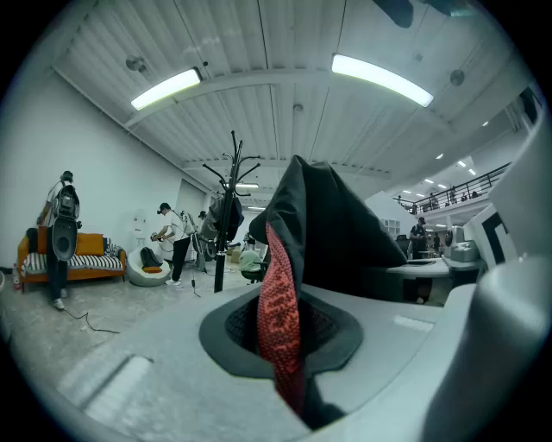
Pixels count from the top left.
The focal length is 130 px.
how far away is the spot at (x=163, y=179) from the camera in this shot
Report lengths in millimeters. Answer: Around 2603 mm.
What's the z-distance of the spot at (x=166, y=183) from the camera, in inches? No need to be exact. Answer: It's about 108 in away.
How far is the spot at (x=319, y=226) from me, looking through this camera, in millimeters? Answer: I'd say 134 mm.
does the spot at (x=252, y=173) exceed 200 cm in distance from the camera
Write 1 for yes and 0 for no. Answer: 1
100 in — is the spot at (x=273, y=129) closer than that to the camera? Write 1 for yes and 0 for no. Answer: 1
